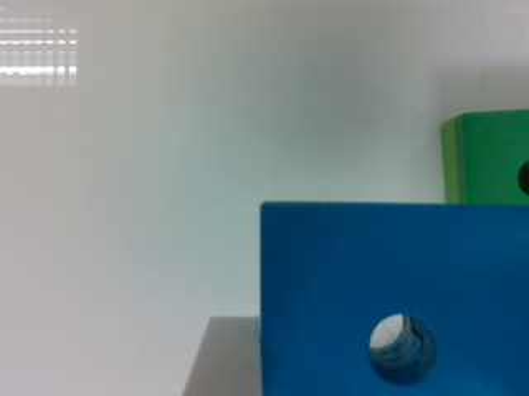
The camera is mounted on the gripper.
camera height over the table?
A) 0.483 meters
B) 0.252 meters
B) 0.252 meters
